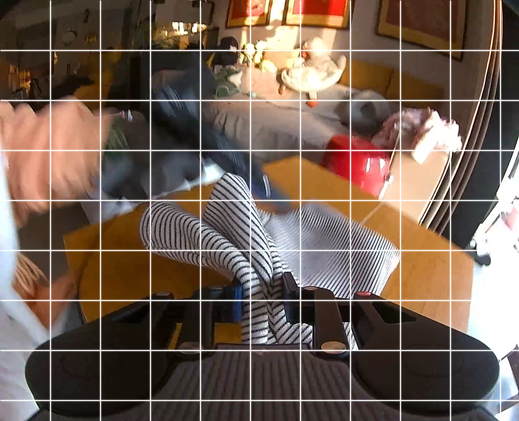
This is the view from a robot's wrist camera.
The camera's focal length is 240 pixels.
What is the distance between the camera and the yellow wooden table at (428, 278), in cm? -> Roughly 34.1 cm.
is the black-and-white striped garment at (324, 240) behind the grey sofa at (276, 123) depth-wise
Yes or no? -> No.
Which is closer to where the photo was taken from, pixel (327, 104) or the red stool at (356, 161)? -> The red stool at (356, 161).
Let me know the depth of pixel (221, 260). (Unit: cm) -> Roughly 13.0 cm.
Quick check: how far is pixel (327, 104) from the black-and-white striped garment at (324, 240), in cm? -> Roughly 156.0 cm.
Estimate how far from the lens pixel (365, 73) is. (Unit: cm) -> Roughly 142.1 cm.
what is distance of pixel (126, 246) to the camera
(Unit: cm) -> Roughly 31.2 cm.
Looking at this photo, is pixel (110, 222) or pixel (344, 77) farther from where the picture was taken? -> Pixel (344, 77).
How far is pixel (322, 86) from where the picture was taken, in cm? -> Roughly 153.7 cm.
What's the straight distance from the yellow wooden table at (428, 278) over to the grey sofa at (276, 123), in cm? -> Roughly 118.5 cm.
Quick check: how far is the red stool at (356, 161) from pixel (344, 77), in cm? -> Roughly 122.3 cm.
